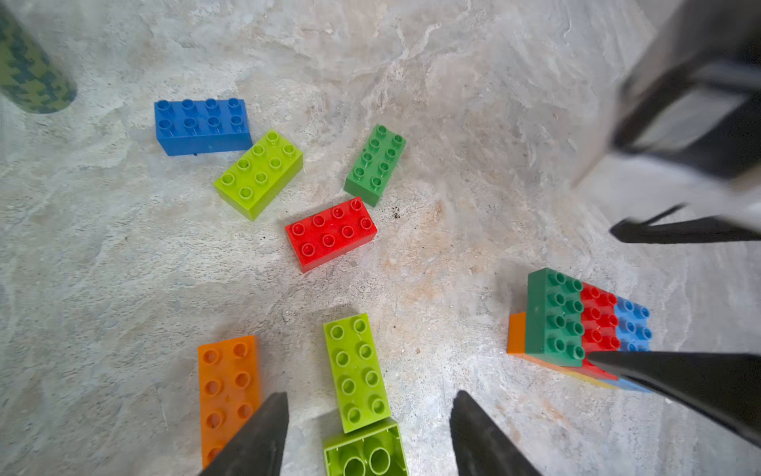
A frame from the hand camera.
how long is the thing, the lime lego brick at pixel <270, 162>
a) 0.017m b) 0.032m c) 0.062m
c
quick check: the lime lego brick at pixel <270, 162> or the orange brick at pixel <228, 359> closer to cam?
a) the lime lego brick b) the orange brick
b
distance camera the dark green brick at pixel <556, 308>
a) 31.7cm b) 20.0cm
b
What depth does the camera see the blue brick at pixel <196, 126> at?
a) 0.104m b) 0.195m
b
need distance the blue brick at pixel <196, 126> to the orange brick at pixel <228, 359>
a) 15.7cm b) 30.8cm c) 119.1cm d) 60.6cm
a
